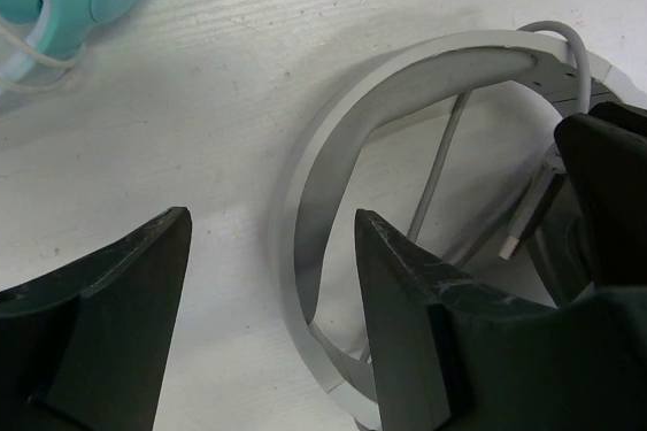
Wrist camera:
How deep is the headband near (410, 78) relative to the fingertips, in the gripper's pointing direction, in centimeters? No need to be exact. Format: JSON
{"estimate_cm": 6}
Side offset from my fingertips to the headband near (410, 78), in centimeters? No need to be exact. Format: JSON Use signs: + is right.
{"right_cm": 5}
